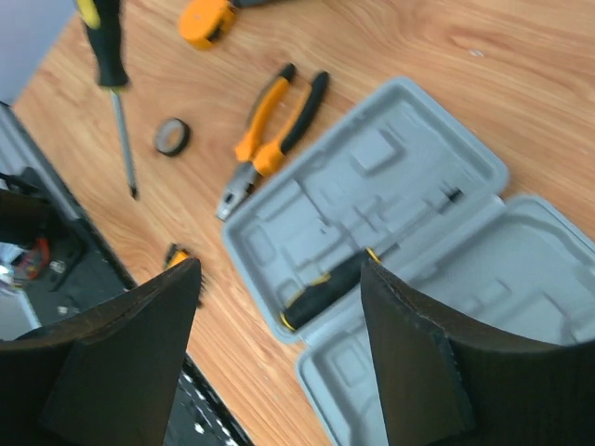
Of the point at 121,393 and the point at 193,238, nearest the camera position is the point at 121,393.
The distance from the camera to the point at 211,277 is 339 mm.
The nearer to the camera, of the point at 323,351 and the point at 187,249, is the point at 323,351.
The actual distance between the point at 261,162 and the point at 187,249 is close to 118 mm.
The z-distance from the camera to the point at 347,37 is 337 mm.
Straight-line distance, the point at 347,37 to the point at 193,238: 242 mm.
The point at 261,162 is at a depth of 320 mm.
